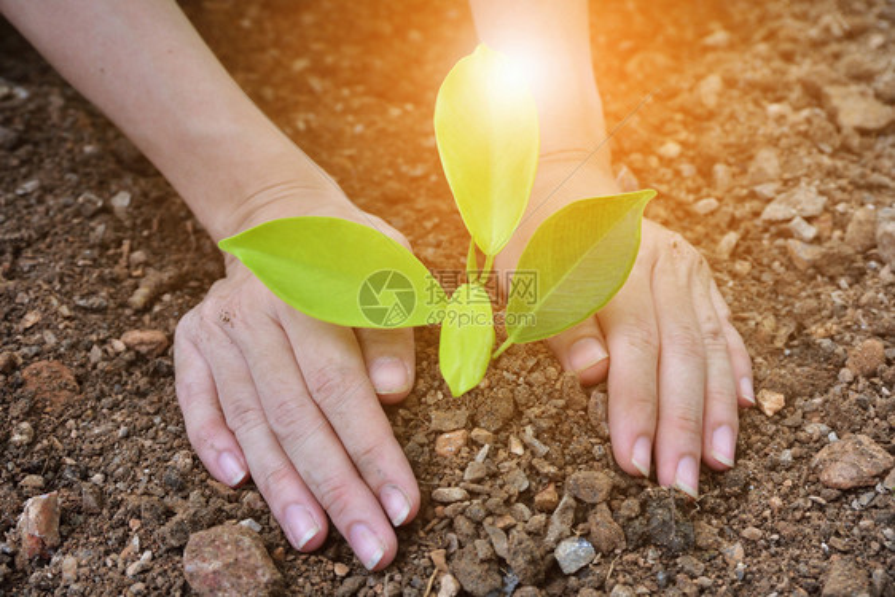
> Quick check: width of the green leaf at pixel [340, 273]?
It's about 4.3 centimetres across.
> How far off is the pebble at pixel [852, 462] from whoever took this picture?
Estimated at 52.6 centimetres.
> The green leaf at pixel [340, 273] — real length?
Somewhere around 9.6 centimetres.
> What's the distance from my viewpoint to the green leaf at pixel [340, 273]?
About 51.6 centimetres.
